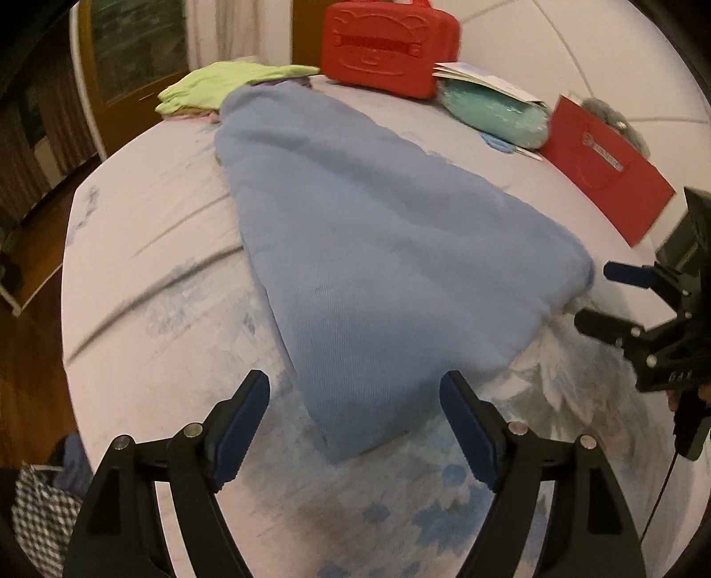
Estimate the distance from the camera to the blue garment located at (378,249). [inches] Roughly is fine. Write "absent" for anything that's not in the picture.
Roughly 7 inches

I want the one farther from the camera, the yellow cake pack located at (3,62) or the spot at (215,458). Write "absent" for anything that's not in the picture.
absent

